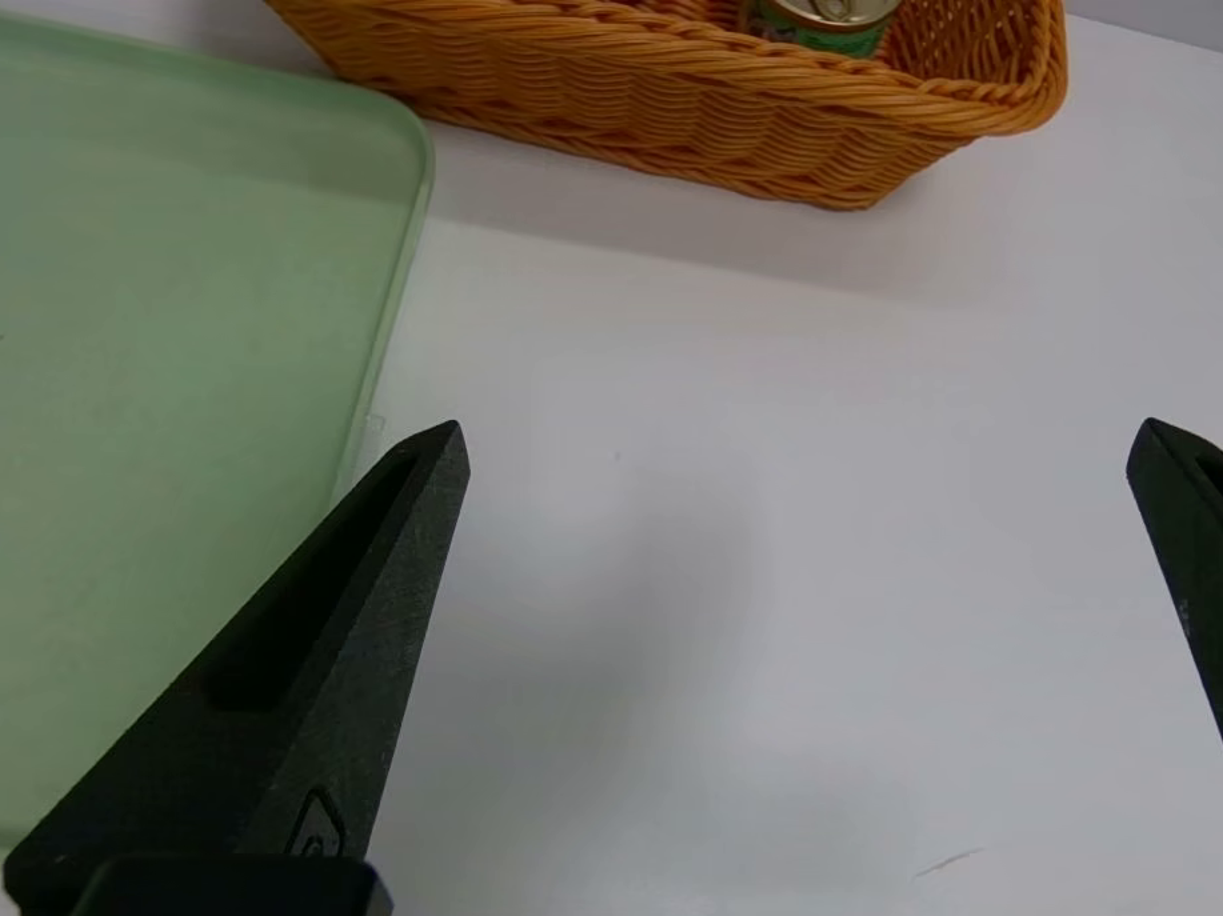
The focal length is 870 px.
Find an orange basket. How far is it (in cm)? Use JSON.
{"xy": [627, 82], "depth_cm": 29.0}
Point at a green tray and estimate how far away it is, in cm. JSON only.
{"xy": [142, 204], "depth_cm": 29.8}
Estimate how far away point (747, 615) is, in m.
0.283
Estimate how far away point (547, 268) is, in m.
0.322
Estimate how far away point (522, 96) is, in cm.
31.3
